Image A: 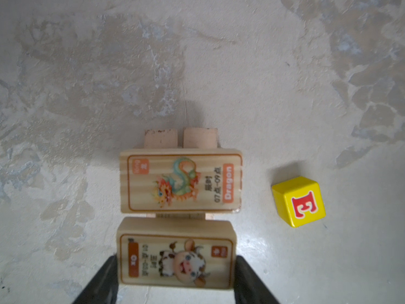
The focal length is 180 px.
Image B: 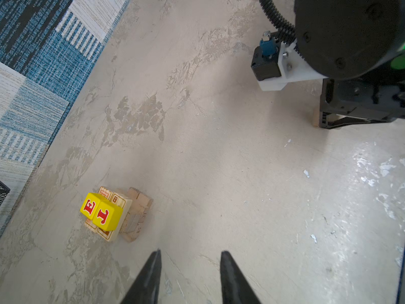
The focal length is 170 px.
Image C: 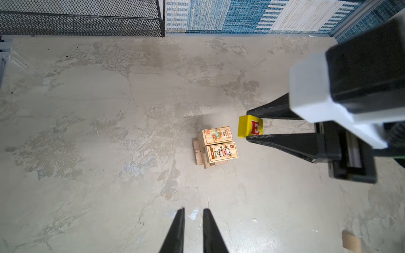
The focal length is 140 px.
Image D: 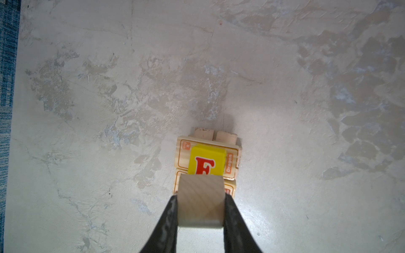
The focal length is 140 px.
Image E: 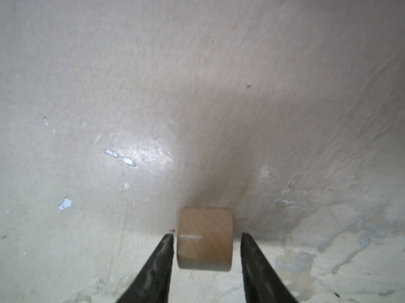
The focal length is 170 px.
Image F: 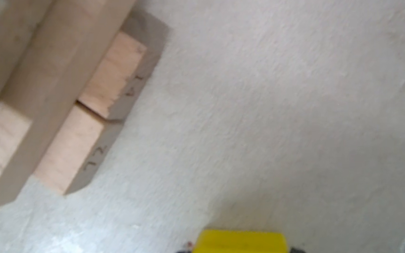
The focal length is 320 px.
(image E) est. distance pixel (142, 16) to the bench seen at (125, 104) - 1.4 inches
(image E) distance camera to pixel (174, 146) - 3.5 inches
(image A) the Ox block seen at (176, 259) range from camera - 3.6 inches
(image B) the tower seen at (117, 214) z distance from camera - 9.4 inches
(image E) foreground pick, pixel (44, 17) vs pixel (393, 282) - Pixel (44, 17)
